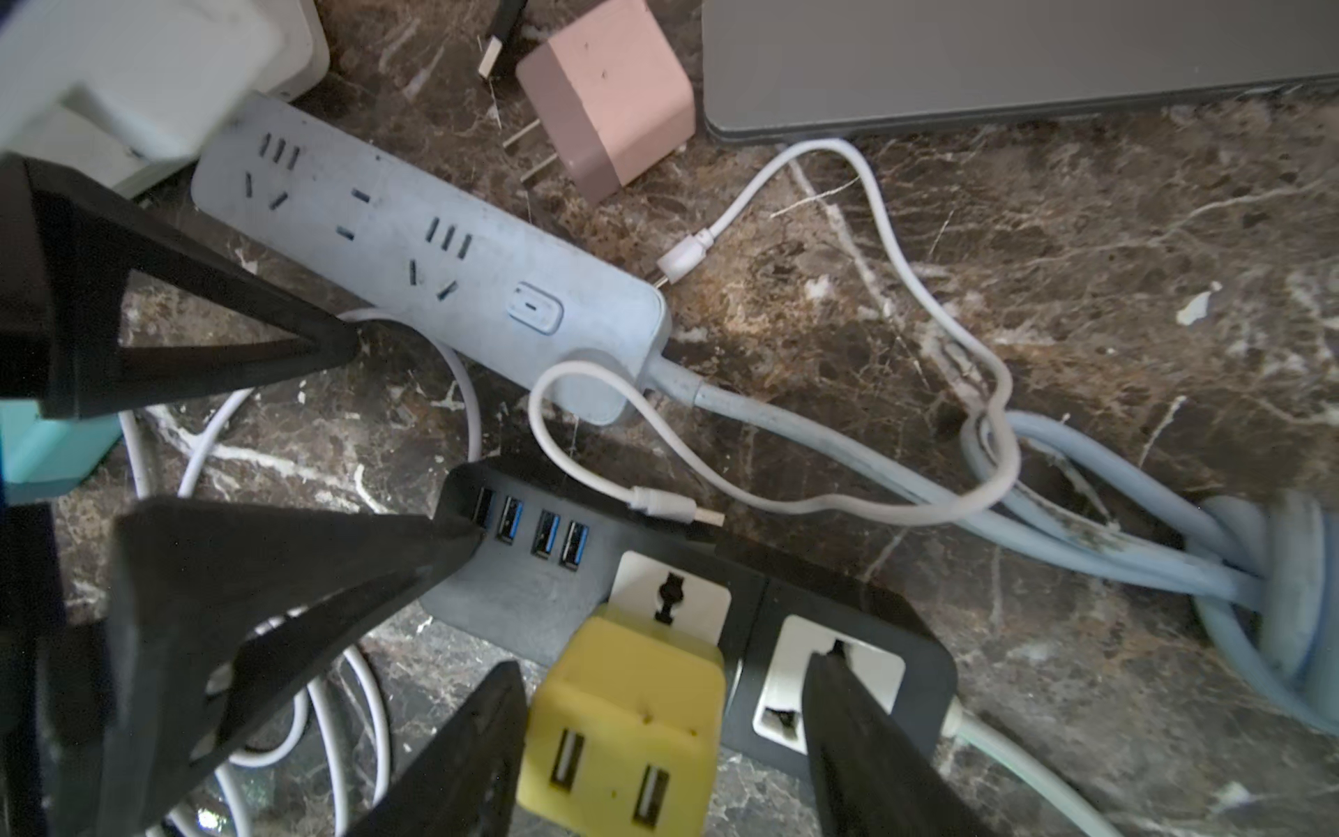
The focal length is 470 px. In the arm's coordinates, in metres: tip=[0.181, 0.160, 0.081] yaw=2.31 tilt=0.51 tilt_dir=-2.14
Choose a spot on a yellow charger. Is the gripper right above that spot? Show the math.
Yellow charger: pixel (622, 725)
Where the gripper would land: (690, 608)
Offset right in the image ≈ -0.009 m
Offset up in the image ≈ -0.007 m
Image right, in the arm's axes = (cos(yaw), sin(yaw)) = (cos(2.31), sin(2.31)) = (-0.674, 0.739)
Image up, in the arm's axes = (-sin(yaw), cos(yaw)) = (-0.739, -0.674)
Move = offset right × image right + offset up × image up = -0.009 × (-0.674, 0.739) + (-0.007) × (-0.739, -0.674) = (0.011, -0.002) m
Target = tip + move = (0.181, 0.160) + (0.011, -0.002) = (0.192, 0.158) m
Distance to move = √(0.011² + (-0.002)²) = 0.011 m
Lined up (within 0.02 m)? 0.011 < 0.02, so yes
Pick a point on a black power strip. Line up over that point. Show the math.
Black power strip: pixel (522, 593)
Where the gripper would land: (690, 608)
Offset right in the image ≈ -0.052 m
Offset up in the image ≈ 0.001 m
Image right, in the arm's axes = (cos(yaw), sin(yaw)) = (cos(2.31), sin(2.31)) = (-0.674, 0.739)
Image up, in the arm's axes = (-sin(yaw), cos(yaw)) = (-0.739, -0.674)
Move = offset right × image right + offset up × image up = -0.052 × (-0.674, 0.739) + 0.001 × (-0.739, -0.674) = (0.034, -0.039) m
Target = tip + move = (0.181, 0.160) + (0.034, -0.039) = (0.215, 0.121) m
Distance to move = √(0.034² + (-0.039)²) = 0.052 m
Lined up already (within 0.02 m)? 0.052 ≥ 0.02, so no
